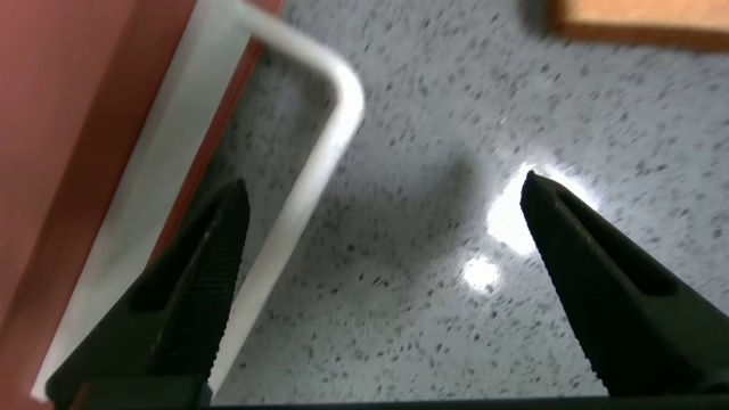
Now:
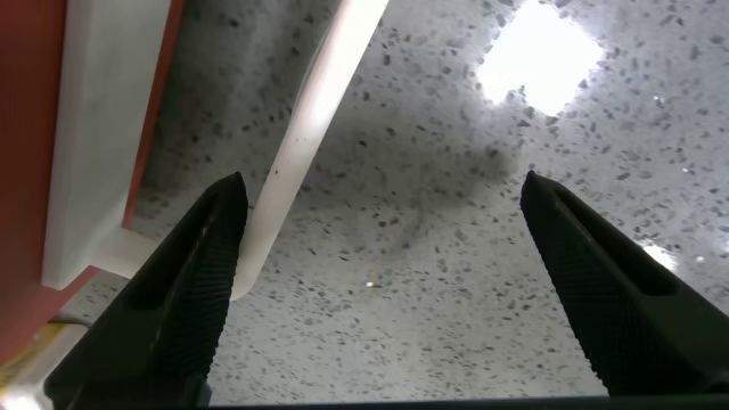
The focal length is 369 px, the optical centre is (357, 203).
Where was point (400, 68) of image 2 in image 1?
[504, 320]
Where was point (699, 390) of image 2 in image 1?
on the gripper
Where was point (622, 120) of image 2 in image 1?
hidden
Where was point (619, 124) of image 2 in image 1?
hidden
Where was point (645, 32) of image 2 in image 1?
hidden
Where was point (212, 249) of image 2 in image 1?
on the gripper
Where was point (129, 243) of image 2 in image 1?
out of view
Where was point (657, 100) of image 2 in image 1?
hidden
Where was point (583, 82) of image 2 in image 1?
hidden
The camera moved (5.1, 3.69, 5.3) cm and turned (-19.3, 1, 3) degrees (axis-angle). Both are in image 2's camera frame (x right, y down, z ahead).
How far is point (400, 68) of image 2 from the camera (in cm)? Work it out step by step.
In image 1: (504, 320)
Lens distortion: small
With the camera's turn undone = (504, 320) rotated by (19.3, -1, -3) degrees = (493, 185)
Shift in y = 185 - 68 = 117 px
Pixels from centre = 185 - 203 = -18 px
Depth = (focal length * move down - pixels from centre * move ahead) / shift = (369 * 3.69 - (-18) * 5.3) / 117 = (1361.61 - (-95.4)) / 117 = 1457.01 / 117 = 12.5 cm
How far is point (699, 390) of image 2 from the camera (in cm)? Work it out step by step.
In image 1: it moves with the camera, so can't triangulate
Depth ≈ 6.4 cm
